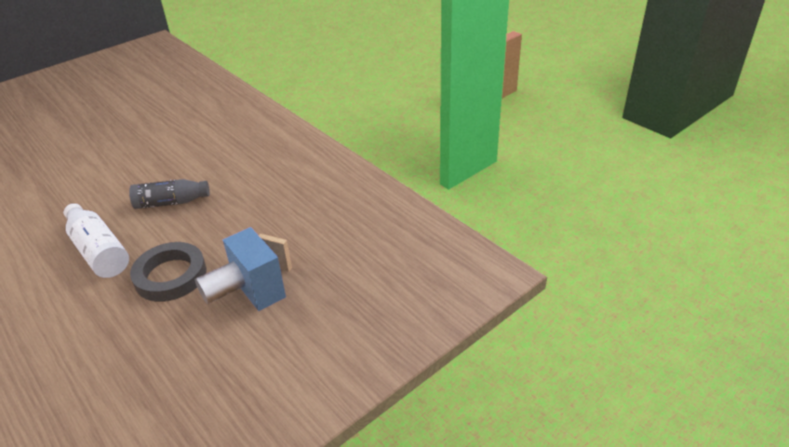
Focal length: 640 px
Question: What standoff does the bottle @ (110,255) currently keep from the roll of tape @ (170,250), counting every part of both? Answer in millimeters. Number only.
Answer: 16

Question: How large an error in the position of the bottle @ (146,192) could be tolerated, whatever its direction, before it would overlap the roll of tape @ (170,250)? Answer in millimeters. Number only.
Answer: 123

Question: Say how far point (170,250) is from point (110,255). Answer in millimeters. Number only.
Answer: 92

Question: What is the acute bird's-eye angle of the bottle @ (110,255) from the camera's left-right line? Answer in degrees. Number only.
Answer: 50

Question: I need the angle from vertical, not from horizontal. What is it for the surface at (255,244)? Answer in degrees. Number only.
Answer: 90

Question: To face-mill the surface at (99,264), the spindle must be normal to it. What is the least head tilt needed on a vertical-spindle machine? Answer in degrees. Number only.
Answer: 89

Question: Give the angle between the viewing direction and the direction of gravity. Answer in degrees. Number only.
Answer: 50

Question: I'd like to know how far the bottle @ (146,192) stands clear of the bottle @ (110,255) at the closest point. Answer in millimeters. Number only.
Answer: 61

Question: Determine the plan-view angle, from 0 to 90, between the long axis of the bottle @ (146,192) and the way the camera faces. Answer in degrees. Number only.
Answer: 84

